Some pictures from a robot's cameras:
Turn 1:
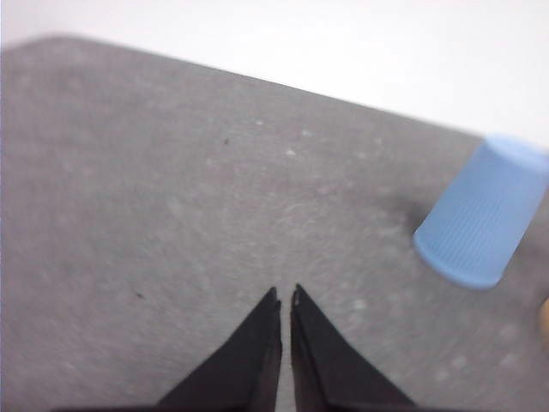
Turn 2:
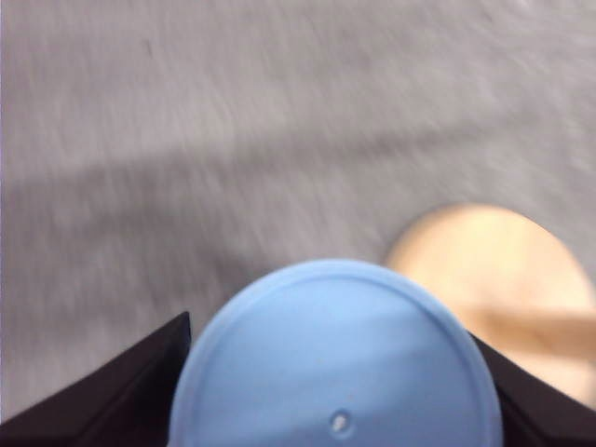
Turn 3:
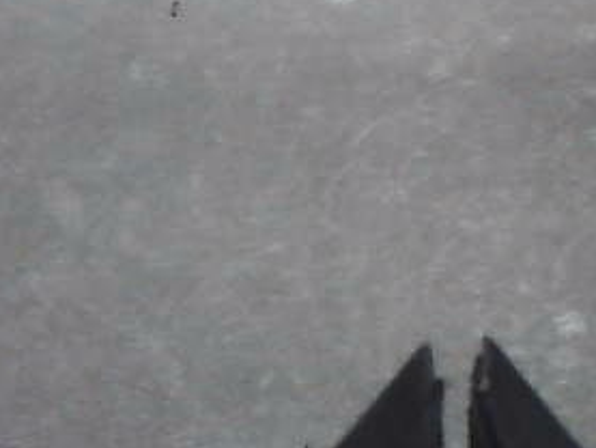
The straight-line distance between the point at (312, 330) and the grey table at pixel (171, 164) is 103 mm.
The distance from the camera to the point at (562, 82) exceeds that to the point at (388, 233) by 71 mm.
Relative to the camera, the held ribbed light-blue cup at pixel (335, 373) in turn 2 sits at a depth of 73 mm.
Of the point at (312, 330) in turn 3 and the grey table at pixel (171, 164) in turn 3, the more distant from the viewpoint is the grey table at pixel (171, 164) in turn 3.
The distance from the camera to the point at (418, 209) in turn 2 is 248 mm.
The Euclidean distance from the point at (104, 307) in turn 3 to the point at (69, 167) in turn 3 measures 79 mm.
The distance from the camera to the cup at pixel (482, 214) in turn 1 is 319 mm.
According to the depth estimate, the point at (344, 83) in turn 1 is 694 mm from the camera.
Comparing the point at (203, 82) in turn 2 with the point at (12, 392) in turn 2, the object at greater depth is the point at (203, 82) in turn 2.
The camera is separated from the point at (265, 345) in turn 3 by 290 mm.
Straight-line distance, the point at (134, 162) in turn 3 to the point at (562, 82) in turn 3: 175 mm.
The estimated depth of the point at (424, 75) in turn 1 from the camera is 675 mm.
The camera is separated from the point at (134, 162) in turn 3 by 368 mm.
